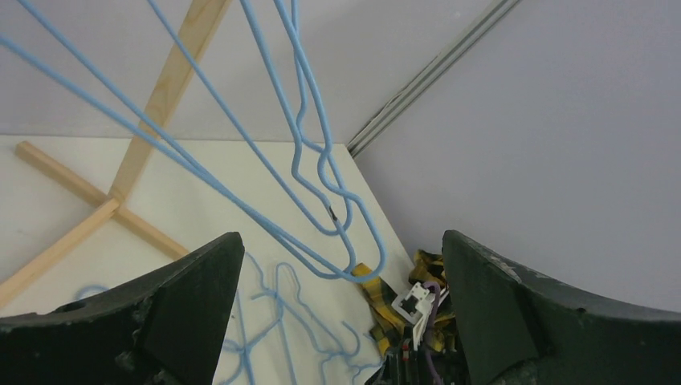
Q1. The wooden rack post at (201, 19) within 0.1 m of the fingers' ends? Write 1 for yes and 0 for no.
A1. 0

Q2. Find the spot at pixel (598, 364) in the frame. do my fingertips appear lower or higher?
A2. higher

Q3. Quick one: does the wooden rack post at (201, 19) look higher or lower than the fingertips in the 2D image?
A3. higher

